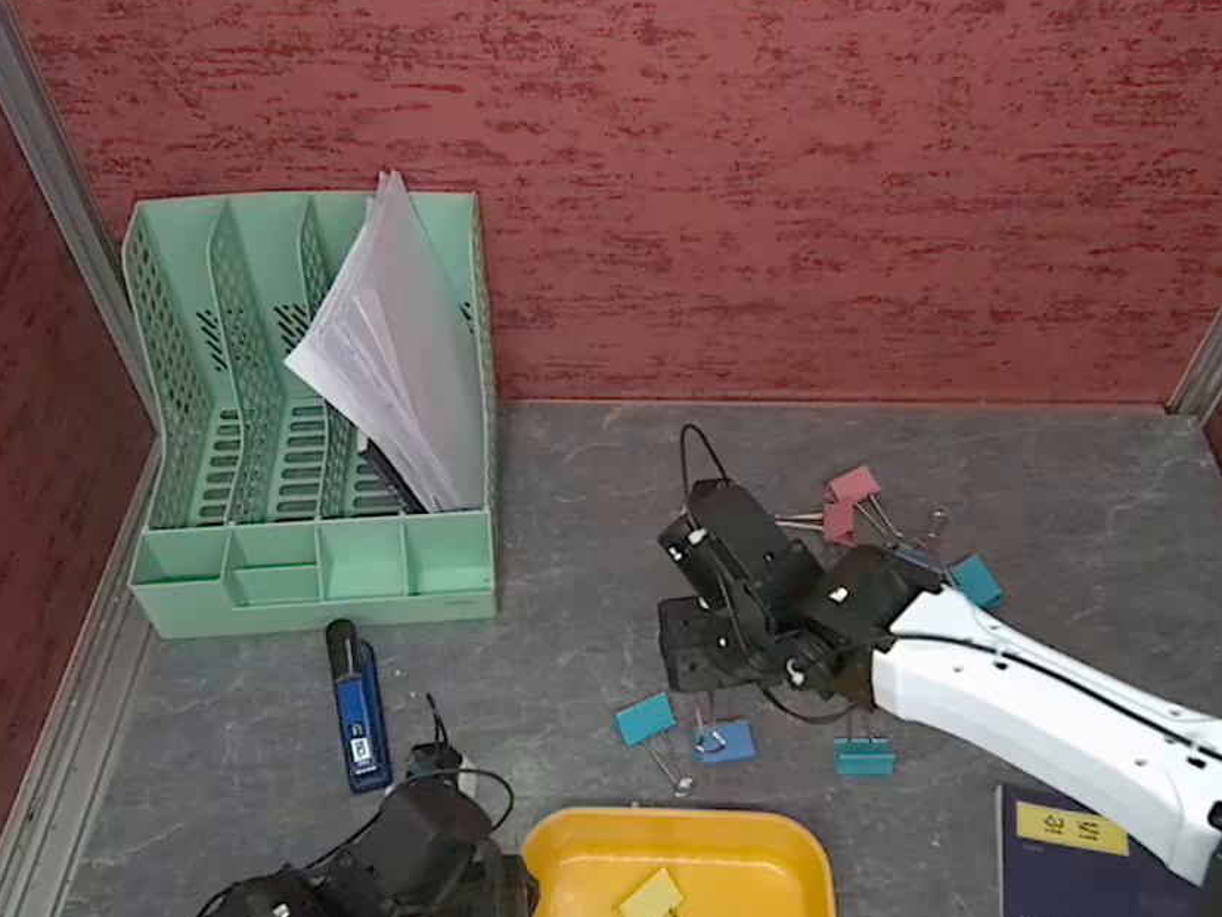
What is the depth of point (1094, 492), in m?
1.16
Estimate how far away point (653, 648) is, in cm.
103.1
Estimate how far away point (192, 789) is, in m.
0.94
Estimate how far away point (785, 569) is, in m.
0.64
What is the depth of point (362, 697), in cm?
95.6
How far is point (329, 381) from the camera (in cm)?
90.6
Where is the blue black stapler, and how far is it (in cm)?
(359, 684), 95.0 cm
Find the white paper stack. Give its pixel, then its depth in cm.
(388, 355), 95.1 cm
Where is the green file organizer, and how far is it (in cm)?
(264, 510), 112.0 cm
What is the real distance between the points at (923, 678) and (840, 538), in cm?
56.0
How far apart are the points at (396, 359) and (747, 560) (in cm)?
46.0
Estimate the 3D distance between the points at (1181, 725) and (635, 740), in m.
0.55
